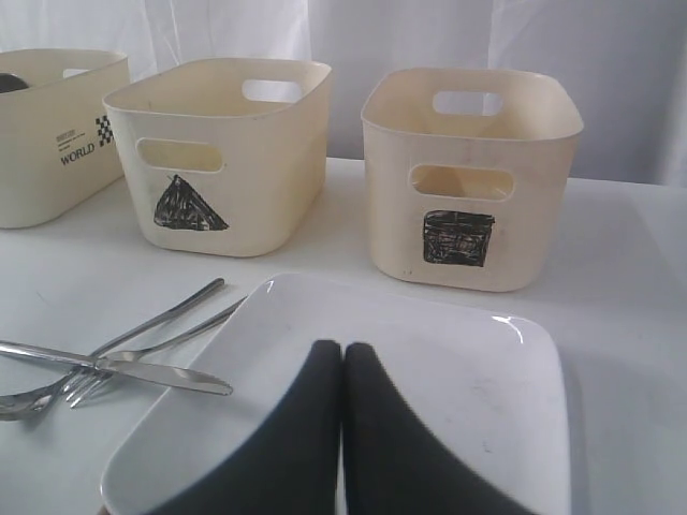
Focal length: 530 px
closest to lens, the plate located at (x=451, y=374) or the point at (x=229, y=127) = plate located at (x=451, y=374)
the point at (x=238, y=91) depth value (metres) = 0.654
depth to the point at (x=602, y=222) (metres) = 0.558
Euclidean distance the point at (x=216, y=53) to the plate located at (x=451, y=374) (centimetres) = 55.4
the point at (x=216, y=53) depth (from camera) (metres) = 0.722
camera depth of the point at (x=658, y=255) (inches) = 19.6
